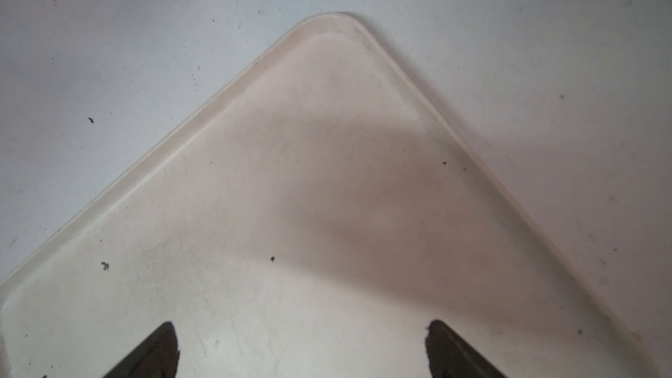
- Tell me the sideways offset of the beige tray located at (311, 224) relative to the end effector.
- 11 millimeters right
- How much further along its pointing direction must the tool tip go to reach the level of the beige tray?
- 79 millimeters
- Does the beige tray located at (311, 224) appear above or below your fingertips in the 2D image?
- above
